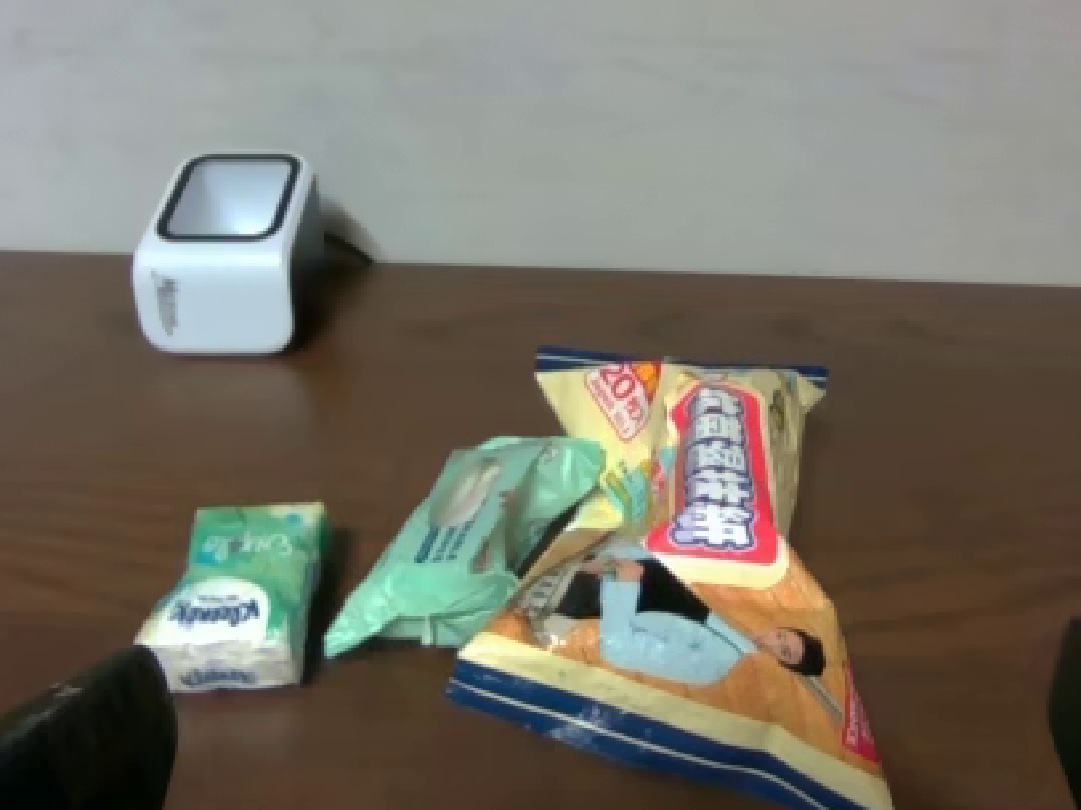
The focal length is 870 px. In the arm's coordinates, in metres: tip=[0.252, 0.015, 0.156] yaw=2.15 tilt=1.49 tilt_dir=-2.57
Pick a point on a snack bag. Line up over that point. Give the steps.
Snack bag: at (691, 590)
Spot straight below the gripper: below the image
Error right in the image ≈ 0.033 m
Error up in the image ≈ 0.148 m
Image right, in the arm's axes = (cos(yaw), sin(yaw)) = (cos(2.15), sin(2.15)) = (-0.547, 0.837)
Image up, in the arm's axes = (-sin(yaw), cos(yaw)) = (-0.837, -0.547)
Move = error right × image right + error up × image up = 0.033 × (-0.547, 0.837) + 0.148 × (-0.837, -0.547) = (-0.142, -0.053) m
Target = tip + move = (0.252, 0.015) + (-0.142, -0.053) = (0.110, -0.038) m
Distance to move = √((-0.142)² + (-0.053)²) = 0.152 m
Lined up to begin with (within 0.02 m)? 0.152 ≥ 0.02, so no
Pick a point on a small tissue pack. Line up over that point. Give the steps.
Small tissue pack: at (243, 604)
Spot straight below the gripper: below the image
Error right in the image ≈ -0.117 m
Error up in the image ≈ 0.153 m
Image right, in the arm's axes = (cos(yaw), sin(yaw)) = (cos(2.15), sin(2.15)) = (-0.547, 0.837)
Image up, in the arm's axes = (-sin(yaw), cos(yaw)) = (-0.837, -0.547)
Move = error right × image right + error up × image up = -0.117 × (-0.547, 0.837) + 0.153 × (-0.837, -0.547) = (-0.064, -0.182) m
Target = tip + move = (0.252, 0.015) + (-0.064, -0.182) = (0.188, -0.167) m
Distance to move = √((-0.064)² + (-0.182)²) = 0.193 m
Lined up to begin with (within 0.02 m)? 0.193 ≥ 0.02, so no
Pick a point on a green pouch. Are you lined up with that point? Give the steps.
Green pouch: at (458, 551)
Spot straight below the gripper: below the image
Error right in the image ≈ -0.047 m
Error up in the image ≈ 0.175 m
Image right, in the arm's axes = (cos(yaw), sin(yaw)) = (cos(2.15), sin(2.15)) = (-0.547, 0.837)
Image up, in the arm's axes = (-sin(yaw), cos(yaw)) = (-0.837, -0.547)
Move = error right × image right + error up × image up = -0.047 × (-0.547, 0.837) + 0.175 × (-0.837, -0.547) = (-0.121, -0.135) m
Target = tip + move = (0.252, 0.015) + (-0.121, -0.135) = (0.131, -0.120) m
Distance to move = √((-0.121)² + (-0.135)²) = 0.181 m
Lined up (within 0.02 m)? 0.181 ≥ 0.02, so no
